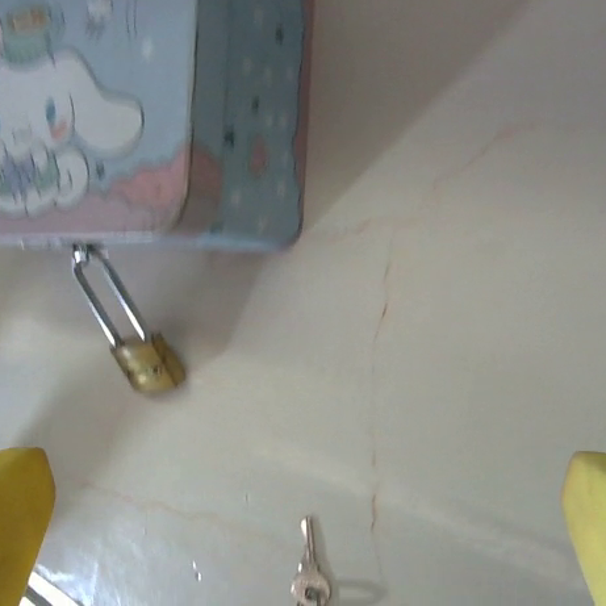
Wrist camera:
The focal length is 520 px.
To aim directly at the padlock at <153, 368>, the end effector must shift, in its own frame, down.
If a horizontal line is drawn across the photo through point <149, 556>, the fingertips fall above it.
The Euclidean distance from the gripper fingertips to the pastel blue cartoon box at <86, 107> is 14 cm.
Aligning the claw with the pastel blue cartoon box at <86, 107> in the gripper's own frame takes 8 cm left and 5 cm up.
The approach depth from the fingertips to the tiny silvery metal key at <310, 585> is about 6 cm.
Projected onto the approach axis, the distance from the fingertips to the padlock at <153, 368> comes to 12 cm.
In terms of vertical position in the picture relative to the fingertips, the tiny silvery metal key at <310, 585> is further down.
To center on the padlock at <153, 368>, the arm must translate left.
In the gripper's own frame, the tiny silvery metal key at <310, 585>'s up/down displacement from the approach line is 13 cm down.
